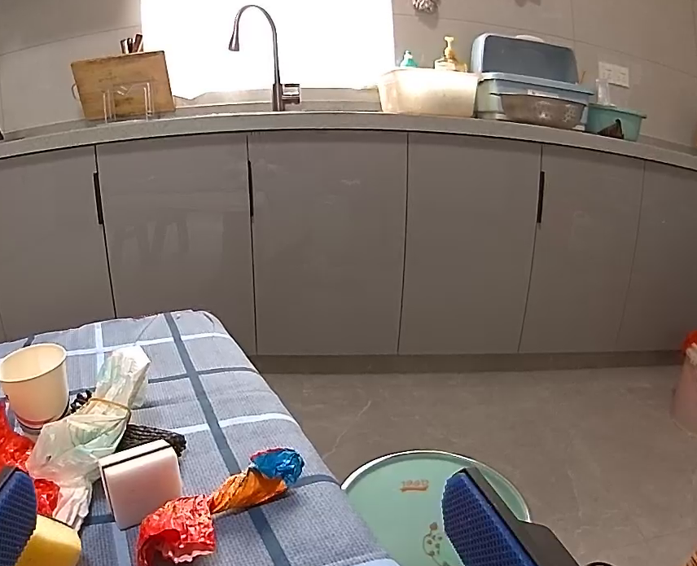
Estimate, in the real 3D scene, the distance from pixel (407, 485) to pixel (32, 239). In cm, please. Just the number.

129

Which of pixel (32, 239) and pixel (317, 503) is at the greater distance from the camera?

pixel (32, 239)

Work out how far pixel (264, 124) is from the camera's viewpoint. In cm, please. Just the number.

126

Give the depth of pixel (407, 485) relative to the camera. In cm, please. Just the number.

60

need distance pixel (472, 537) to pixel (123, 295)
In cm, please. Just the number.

145

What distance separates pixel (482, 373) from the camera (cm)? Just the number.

157

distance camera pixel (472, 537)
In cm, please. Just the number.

10

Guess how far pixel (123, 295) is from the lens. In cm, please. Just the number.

137

